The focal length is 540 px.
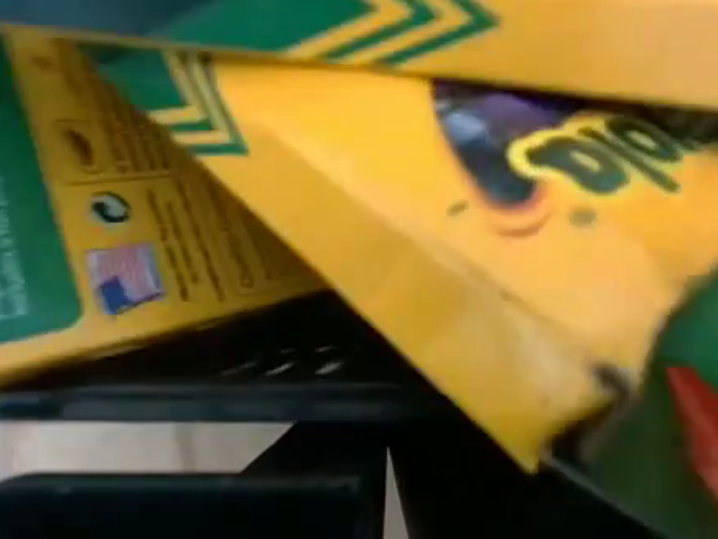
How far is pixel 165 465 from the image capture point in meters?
0.117

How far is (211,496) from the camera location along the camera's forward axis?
3.4cm

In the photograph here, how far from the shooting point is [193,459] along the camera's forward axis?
116 millimetres

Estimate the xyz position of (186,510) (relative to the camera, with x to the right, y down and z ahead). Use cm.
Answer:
(-1.1, 1.6, 3.5)

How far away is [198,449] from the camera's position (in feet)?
0.379

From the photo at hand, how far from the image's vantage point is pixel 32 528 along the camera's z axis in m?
0.035

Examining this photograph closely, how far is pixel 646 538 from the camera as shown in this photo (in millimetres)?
37

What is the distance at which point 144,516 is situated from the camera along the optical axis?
35 mm

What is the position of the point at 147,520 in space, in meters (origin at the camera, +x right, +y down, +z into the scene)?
(-0.014, 0.017, 0.035)

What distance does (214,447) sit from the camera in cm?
11.5

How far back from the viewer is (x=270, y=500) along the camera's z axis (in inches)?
1.37
